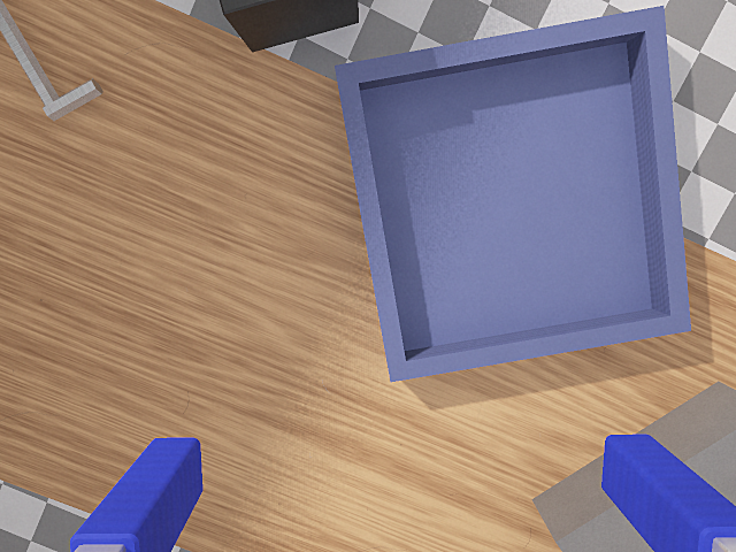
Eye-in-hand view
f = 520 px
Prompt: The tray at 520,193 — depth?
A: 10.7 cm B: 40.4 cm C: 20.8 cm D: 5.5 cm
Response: C

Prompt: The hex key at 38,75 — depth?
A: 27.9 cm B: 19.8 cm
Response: B

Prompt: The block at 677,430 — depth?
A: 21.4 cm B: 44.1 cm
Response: A

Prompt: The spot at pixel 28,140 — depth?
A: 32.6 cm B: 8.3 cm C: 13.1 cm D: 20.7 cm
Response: D

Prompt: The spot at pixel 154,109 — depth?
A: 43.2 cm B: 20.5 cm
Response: B

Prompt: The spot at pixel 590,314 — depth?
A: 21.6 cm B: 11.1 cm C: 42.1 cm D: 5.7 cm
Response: A

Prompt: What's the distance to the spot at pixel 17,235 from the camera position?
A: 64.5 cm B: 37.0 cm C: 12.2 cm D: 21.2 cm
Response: D

